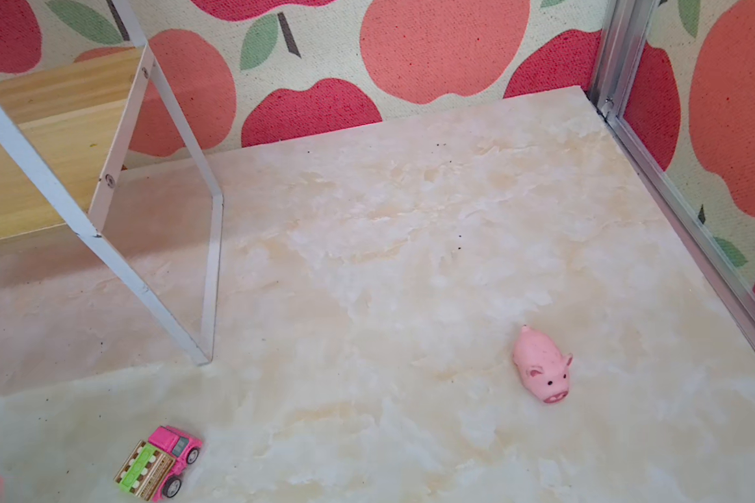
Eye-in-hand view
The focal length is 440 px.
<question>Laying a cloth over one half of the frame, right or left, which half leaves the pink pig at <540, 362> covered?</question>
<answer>right</answer>
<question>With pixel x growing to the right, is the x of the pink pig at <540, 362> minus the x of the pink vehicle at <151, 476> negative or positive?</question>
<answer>positive</answer>
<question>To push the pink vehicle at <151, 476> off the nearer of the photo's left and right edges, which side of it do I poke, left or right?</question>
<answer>right</answer>
